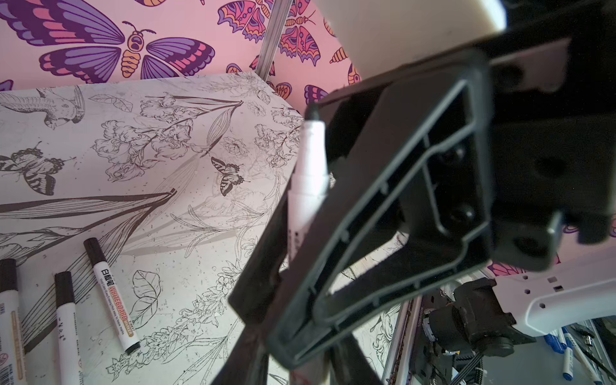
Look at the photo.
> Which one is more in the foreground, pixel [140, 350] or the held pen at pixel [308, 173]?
the held pen at pixel [308, 173]
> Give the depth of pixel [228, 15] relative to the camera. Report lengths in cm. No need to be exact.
55 centimeters
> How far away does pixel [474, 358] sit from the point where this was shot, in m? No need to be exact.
0.36 meters
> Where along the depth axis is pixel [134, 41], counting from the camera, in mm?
439 millimeters
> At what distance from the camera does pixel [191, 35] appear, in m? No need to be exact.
0.52 meters
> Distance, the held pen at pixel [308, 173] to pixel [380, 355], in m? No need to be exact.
0.41 meters
